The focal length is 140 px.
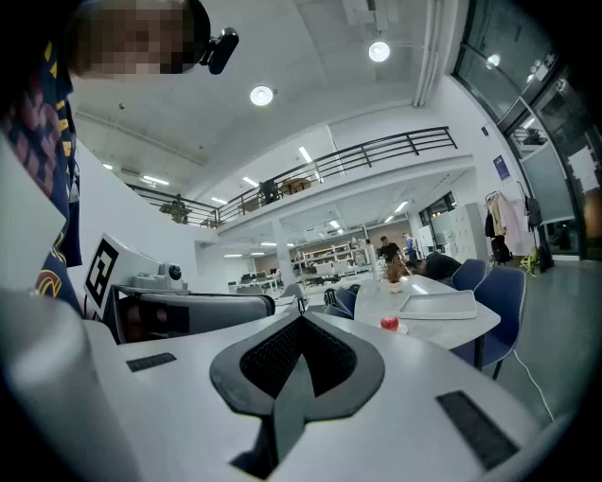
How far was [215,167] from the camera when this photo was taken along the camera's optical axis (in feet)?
15.370

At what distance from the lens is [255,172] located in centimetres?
608.7

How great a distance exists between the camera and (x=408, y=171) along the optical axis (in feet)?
8.358

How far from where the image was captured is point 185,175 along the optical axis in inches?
185.56

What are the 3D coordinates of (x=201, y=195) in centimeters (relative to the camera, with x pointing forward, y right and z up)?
(549.8, -444.1, 203.5)

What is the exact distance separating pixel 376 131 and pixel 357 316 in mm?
4493

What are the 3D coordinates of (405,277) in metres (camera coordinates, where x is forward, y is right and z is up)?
(1.224, 1.048, -0.368)

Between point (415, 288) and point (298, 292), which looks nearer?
point (415, 288)

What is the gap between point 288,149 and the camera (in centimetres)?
512.7

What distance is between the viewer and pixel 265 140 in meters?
3.991

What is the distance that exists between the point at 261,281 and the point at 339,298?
21.645 feet

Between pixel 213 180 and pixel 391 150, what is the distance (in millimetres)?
6091

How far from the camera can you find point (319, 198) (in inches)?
129.21

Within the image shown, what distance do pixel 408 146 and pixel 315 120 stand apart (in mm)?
2635

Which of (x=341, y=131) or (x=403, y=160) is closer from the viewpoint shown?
(x=403, y=160)

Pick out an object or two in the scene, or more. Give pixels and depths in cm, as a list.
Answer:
- apple (388, 324): 49.5 cm

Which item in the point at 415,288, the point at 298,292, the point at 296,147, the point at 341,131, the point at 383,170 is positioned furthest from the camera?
the point at 296,147

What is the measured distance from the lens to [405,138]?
270.9cm
